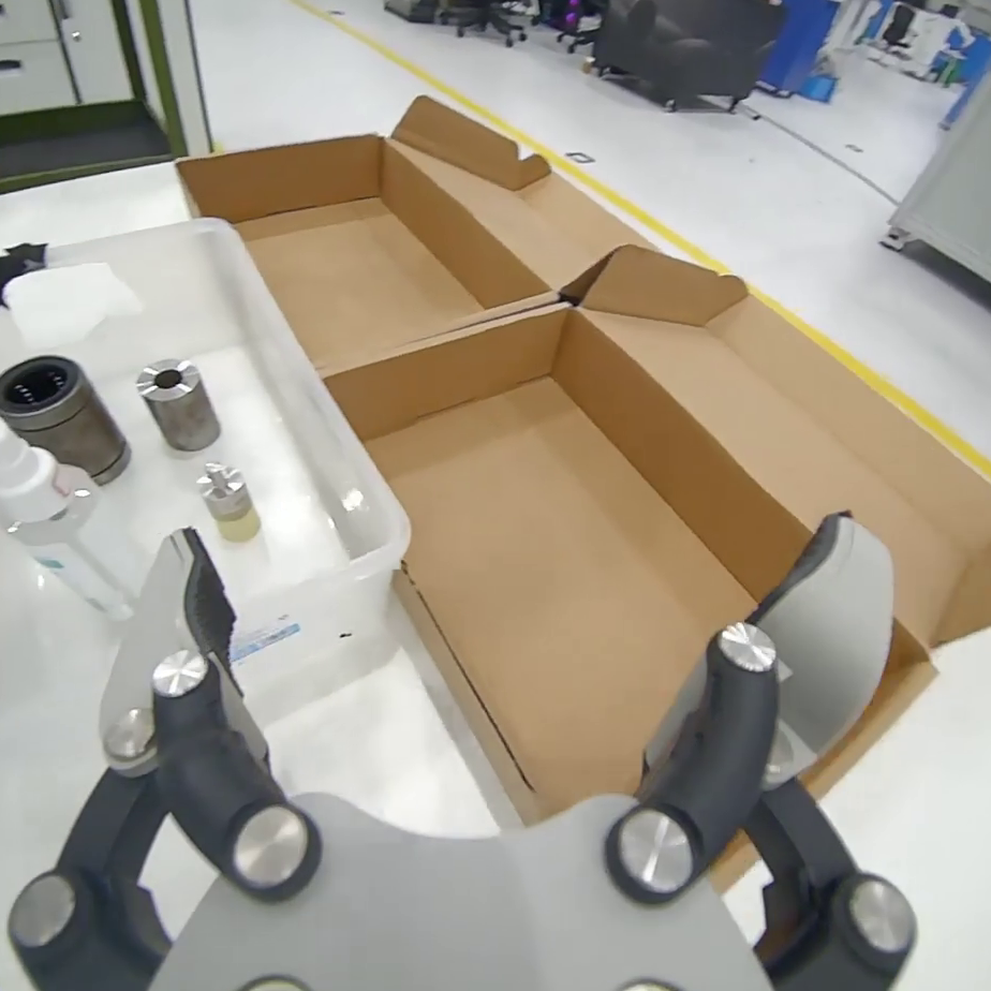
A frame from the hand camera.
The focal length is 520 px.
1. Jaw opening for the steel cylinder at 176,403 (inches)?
Maybe 1.4 in.
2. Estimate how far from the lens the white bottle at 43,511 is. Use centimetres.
Approximately 21.2 cm.
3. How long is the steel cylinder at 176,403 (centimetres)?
Looks like 6.2 cm.
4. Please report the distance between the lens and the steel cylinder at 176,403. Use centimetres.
Somewhere near 32.6 cm.
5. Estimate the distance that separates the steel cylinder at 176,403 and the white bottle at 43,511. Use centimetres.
Estimated: 13.2 cm.
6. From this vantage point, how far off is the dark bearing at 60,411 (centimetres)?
It's 28.7 cm away.
